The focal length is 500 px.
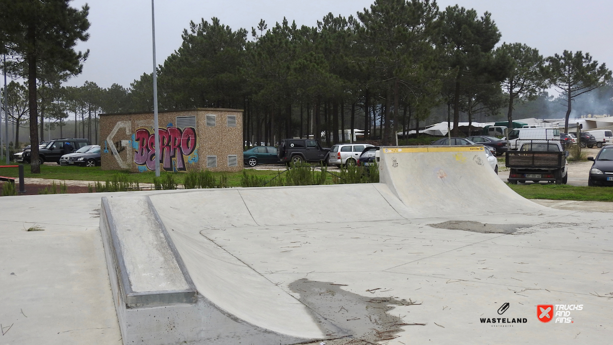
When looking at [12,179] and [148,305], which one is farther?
[12,179]

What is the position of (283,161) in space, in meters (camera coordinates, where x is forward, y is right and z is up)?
(32.56, -1.50, 0.70)

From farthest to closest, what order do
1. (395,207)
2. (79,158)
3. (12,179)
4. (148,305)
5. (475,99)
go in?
(475,99)
(79,158)
(12,179)
(395,207)
(148,305)

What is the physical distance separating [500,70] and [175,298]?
4551 centimetres

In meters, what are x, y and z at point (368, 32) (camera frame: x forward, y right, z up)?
(37.34, 4.56, 10.36)

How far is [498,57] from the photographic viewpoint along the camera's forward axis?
43844 mm

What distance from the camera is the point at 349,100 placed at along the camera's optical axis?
52969mm

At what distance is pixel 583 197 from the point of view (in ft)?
45.9

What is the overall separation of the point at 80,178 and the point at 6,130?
73.9 feet

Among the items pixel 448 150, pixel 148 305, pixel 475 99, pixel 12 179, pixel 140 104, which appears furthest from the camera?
pixel 140 104

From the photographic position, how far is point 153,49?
949 inches

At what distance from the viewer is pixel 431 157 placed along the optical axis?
40.4 ft

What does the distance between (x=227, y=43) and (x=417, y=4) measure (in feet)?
64.4

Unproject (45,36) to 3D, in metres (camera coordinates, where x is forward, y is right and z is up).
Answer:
(25.89, -13.41, 6.98)

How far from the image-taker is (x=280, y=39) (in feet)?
143

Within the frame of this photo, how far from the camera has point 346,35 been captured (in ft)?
147

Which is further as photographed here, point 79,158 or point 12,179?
point 79,158

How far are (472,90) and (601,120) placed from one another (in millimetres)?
36662

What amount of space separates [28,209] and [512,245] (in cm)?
778

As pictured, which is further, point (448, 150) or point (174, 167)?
point (174, 167)

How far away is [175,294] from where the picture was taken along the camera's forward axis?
146 inches

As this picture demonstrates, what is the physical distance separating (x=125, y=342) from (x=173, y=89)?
50.3 m

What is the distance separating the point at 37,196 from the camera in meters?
10.2
